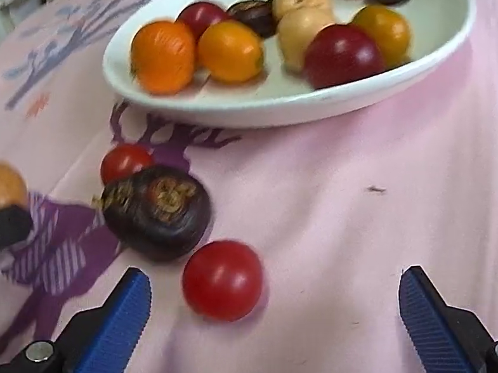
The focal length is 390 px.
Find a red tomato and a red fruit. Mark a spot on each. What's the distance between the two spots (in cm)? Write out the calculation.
Red tomato: at (222, 276), depth ≈ 12.8 cm
Red fruit: at (342, 53), depth ≈ 17.5 cm
Difference across the image ≈ 10.3 cm
Depth difference = 17.5 − 12.8 = 4.7 cm
Straight-line distance = √(difference across the image² + depth difference²) = √(10.3² + 4.7²) = 11.3 cm
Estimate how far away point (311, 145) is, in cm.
19.6
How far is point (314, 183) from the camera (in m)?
0.179
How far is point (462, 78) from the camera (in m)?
0.209
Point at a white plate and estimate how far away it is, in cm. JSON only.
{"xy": [441, 7], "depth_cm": 23.9}
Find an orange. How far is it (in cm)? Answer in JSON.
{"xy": [163, 51], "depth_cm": 21.3}
